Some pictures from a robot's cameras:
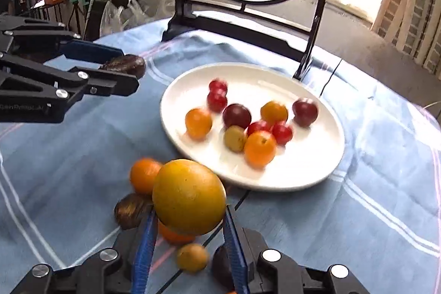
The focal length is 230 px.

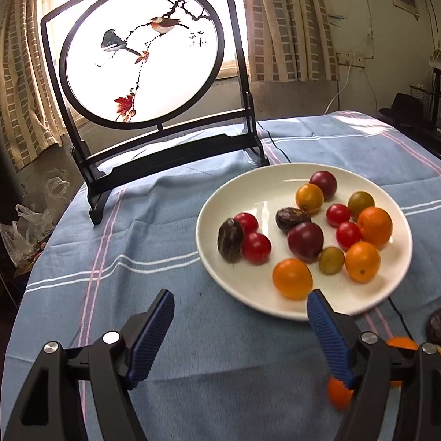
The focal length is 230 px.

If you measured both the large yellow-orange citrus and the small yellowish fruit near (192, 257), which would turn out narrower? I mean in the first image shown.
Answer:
small yellowish fruit
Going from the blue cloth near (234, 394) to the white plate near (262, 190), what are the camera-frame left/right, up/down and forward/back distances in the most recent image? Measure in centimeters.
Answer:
3.8 right, 19.4 up, 17.8 forward
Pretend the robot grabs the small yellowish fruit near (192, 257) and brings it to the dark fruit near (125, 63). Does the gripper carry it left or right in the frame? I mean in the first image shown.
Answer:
left
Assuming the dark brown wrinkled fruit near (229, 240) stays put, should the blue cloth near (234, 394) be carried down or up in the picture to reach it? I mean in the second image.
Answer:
up
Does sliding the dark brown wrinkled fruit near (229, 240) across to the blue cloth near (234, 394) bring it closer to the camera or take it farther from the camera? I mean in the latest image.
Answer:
closer
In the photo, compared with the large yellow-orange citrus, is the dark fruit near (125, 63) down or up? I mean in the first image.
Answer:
up
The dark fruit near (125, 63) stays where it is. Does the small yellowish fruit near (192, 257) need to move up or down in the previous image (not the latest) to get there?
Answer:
up
